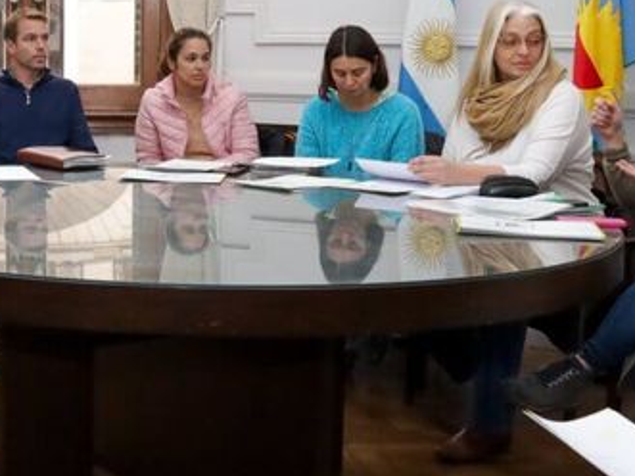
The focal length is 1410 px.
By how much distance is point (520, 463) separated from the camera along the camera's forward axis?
3.85 meters

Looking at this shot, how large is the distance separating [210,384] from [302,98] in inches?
118

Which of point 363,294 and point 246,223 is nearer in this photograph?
point 363,294

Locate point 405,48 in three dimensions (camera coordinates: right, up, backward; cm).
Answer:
(33, 73, -556)

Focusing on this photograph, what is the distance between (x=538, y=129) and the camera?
4.17 metres

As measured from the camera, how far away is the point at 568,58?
552 cm

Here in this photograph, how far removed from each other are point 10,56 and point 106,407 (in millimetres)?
2274

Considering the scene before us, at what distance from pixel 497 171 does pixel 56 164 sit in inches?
48.7

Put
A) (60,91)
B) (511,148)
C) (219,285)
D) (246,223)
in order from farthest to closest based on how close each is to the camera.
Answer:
(60,91) → (511,148) → (246,223) → (219,285)

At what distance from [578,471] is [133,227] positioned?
5.13ft

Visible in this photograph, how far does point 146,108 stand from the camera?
5.01 m

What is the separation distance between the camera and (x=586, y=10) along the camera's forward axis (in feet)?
16.7

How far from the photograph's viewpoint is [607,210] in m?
4.48

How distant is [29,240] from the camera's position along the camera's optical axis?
2643 millimetres

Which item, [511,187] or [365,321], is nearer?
[365,321]

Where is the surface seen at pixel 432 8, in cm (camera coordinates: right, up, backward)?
(43, 87, -550)

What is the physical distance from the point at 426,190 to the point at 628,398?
1.41 m

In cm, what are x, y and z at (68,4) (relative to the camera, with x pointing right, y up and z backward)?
(-106, 99, -594)

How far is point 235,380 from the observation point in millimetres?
2943

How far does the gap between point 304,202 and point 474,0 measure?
8.22 ft

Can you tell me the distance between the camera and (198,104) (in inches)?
200

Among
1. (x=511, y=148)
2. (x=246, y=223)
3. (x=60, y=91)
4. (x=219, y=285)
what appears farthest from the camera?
(x=60, y=91)
